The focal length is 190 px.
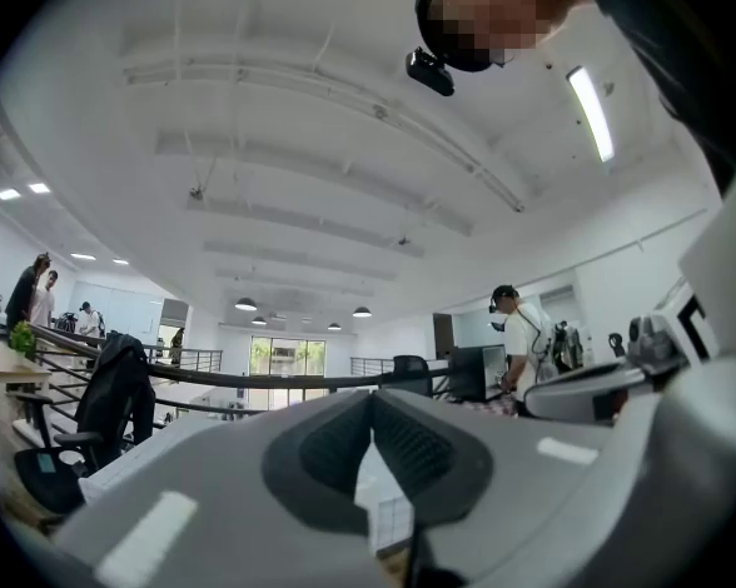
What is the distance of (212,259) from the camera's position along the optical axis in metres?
3.868

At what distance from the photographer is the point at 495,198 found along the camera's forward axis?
8.646 ft

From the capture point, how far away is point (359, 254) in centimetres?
449.3

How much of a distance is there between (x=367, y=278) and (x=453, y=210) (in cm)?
290.1

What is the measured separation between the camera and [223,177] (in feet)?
7.020

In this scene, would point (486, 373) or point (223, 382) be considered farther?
point (486, 373)

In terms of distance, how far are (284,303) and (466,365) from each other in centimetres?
586.6

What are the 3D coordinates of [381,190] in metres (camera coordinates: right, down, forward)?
(0.207, -1.616, 2.730)

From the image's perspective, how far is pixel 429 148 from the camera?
1.814 meters

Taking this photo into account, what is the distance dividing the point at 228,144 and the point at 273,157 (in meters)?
0.625

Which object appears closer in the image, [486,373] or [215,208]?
[486,373]

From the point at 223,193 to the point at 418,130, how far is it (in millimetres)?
3022

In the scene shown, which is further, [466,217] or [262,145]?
[466,217]

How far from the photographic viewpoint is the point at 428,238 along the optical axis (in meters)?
3.974

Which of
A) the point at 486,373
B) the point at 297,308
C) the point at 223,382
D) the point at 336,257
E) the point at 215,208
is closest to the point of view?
the point at 223,382

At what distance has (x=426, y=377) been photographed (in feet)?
4.523

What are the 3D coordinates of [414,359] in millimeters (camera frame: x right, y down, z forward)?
(361, 505, 1380)

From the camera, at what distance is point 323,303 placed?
21.135 feet

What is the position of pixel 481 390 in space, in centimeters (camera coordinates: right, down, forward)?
(92.1, 78.6, 129.7)

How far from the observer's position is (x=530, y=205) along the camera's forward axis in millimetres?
2536

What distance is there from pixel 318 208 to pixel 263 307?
4198mm

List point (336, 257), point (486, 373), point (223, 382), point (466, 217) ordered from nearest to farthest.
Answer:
point (223, 382) → point (486, 373) → point (466, 217) → point (336, 257)

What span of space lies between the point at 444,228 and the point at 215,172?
409.8 centimetres
